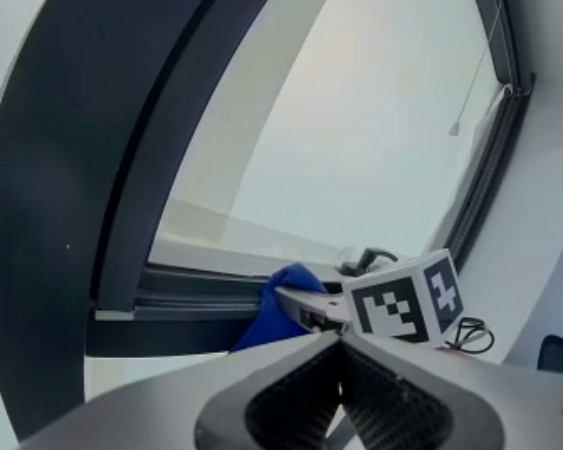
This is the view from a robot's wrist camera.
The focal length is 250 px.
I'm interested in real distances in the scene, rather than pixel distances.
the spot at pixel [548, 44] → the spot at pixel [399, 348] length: 98.9 centimeters.
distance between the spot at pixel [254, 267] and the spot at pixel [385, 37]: 38.7 centimeters.
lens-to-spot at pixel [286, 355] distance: 9.2 centimeters.
